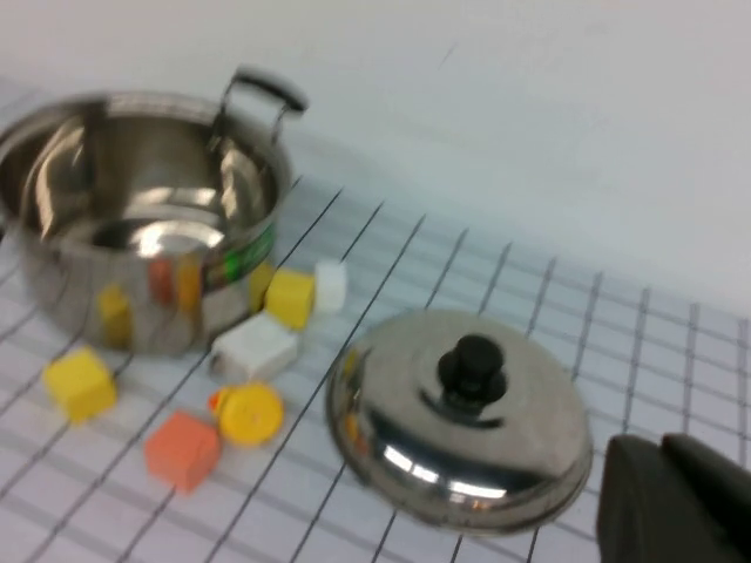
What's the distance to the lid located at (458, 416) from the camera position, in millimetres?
518 mm or so.
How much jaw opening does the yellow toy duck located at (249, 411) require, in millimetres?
It measures about 48 mm.
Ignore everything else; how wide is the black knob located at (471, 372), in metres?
About 0.049 m, judging by the image.
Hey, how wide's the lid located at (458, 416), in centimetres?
It measures about 20.8 cm.
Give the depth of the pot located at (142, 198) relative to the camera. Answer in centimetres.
It's roughly 67.6 cm from the lens.
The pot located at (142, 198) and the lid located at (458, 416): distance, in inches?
Best guess: 14.5 in.
